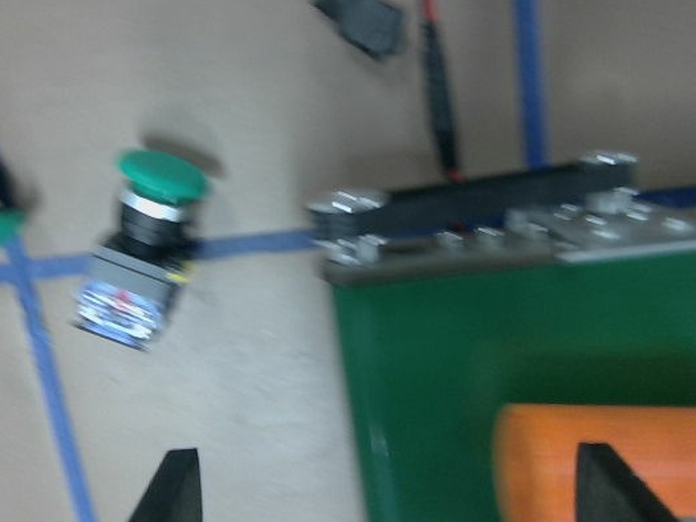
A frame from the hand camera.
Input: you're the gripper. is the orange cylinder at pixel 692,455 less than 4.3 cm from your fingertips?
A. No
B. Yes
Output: A
